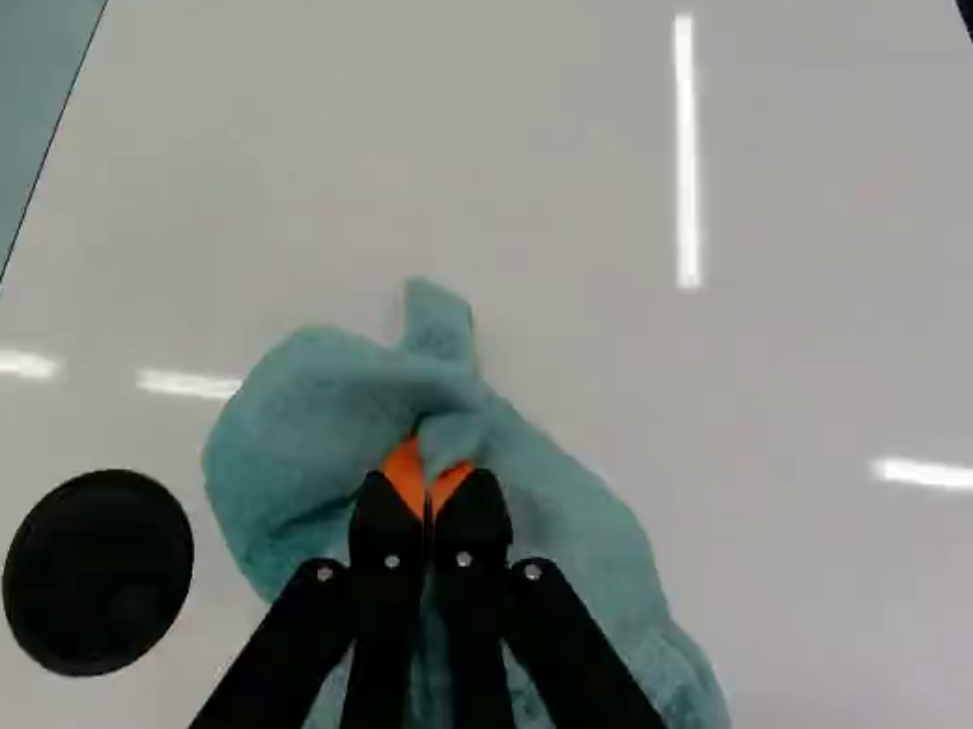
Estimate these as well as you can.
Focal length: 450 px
Estimate the round black disc's real width, not how big it looks in the image.
A. 9.0 cm B. 5.9 cm
=> A
How far from the camera would you say the round black disc is?
A. 20.2 cm B. 36.1 cm C. 11.3 cm D. 6.3 cm
=> A
